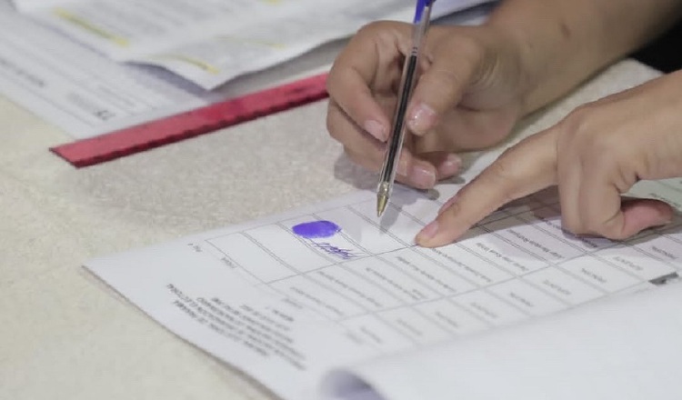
For this image, determine the depth of the red plastic ruler.
Close to 1047 mm.

